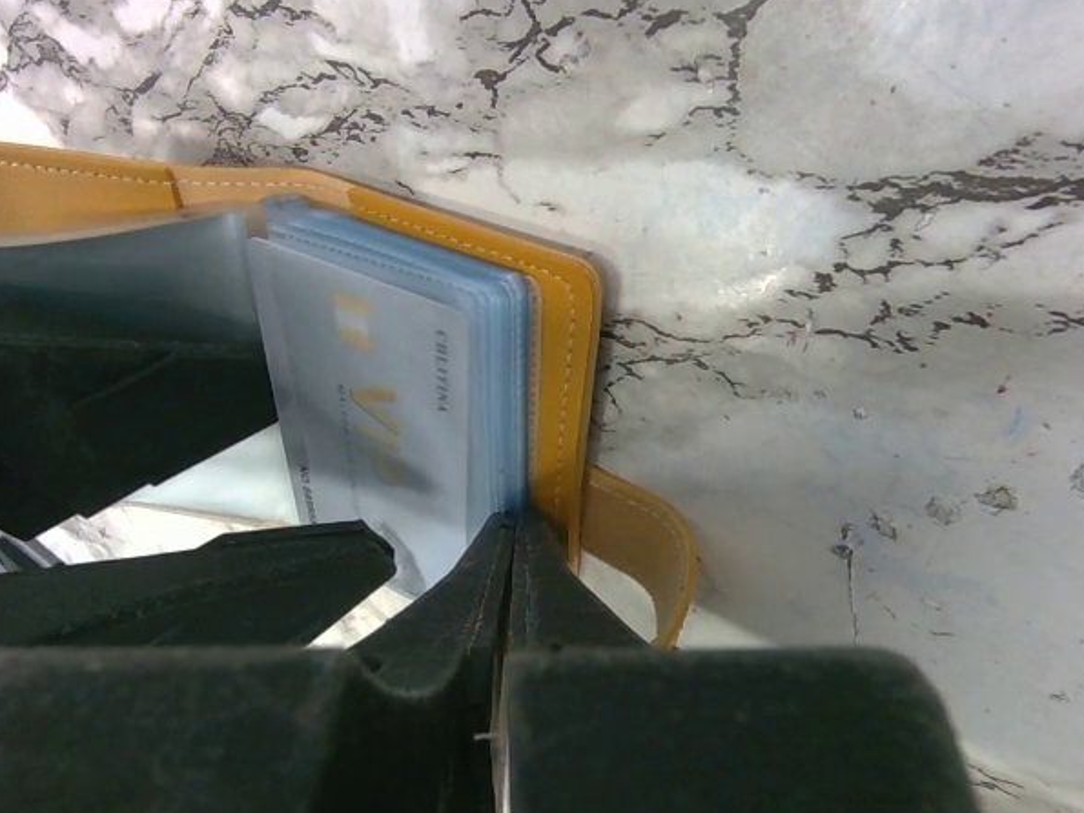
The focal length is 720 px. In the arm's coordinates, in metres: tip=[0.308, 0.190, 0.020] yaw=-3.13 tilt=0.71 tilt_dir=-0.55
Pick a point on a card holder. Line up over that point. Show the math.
Card holder: pixel (19, 190)
Spot straight below the gripper: (541, 510)
Error right in the picture ≈ -0.115 m
Error up in the picture ≈ 0.062 m
Picture right, in the arm's axes = (cos(yaw), sin(yaw)) = (cos(-3.13), sin(-3.13)) = (-1.000, -0.012)
Picture up, in the arm's axes = (-sin(yaw), cos(yaw)) = (0.012, -1.000)
Move = error right · picture right + error up · picture up = -0.115 · (-1.000, -0.012) + 0.062 · (0.012, -1.000) = (0.116, -0.061) m
New position = tip + move = (0.308, 0.190) + (0.116, -0.061) = (0.424, 0.129) m
Distance to move = √(0.116² + (-0.061)²) = 0.131 m
Lined up before the move (within 0.02 m)? 0.131 ≥ 0.02, so no
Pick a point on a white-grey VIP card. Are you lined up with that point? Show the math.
White-grey VIP card: pixel (367, 356)
Spot straight below the gripper: (541, 510)
Error right in the picture ≈ -0.028 m
Error up in the picture ≈ 0.035 m
Picture right, in the arm's axes = (cos(yaw), sin(yaw)) = (cos(-3.13), sin(-3.13)) = (-1.000, -0.012)
Picture up, in the arm's axes = (-sin(yaw), cos(yaw)) = (0.012, -1.000)
Move = error right · picture right + error up · picture up = -0.028 · (-1.000, -0.012) + 0.035 · (0.012, -1.000) = (0.028, -0.035) m
New position = tip + move = (0.308, 0.190) + (0.028, -0.035) = (0.336, 0.155) m
Distance to move = √(0.028² + (-0.035)²) = 0.045 m
Lined up (within 0.02 m)? 0.045 ≥ 0.02, so no
